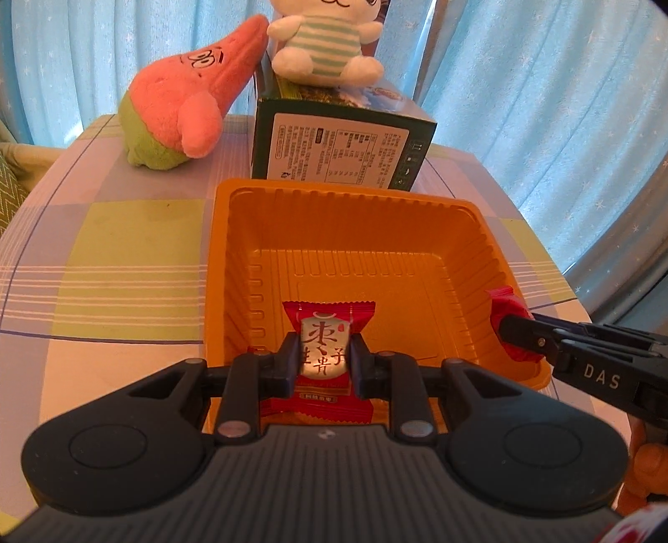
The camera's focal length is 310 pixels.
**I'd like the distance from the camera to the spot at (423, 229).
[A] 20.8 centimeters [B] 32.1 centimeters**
[B] 32.1 centimeters

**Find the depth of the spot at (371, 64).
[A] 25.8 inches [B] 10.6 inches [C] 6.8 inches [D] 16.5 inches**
[B] 10.6 inches

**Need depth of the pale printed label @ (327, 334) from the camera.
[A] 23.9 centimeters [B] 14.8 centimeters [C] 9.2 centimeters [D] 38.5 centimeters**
[B] 14.8 centimeters

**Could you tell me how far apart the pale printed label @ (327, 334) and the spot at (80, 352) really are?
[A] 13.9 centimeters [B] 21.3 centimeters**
[B] 21.3 centimeters

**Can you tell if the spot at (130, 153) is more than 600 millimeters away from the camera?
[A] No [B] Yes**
[A] No

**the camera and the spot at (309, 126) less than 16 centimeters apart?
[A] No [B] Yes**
[A] No

